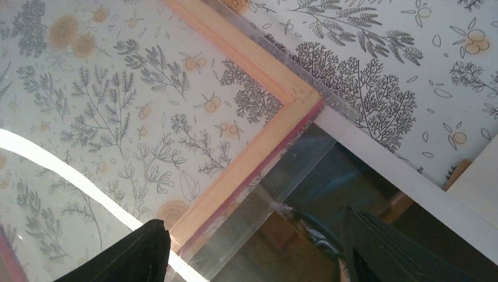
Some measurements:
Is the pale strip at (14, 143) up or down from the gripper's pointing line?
Down.
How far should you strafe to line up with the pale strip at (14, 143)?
Left 27.1cm.
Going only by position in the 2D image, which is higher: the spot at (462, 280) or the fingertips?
The fingertips.
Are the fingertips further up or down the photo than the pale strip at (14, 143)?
Down.
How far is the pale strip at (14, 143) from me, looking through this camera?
28.1cm.
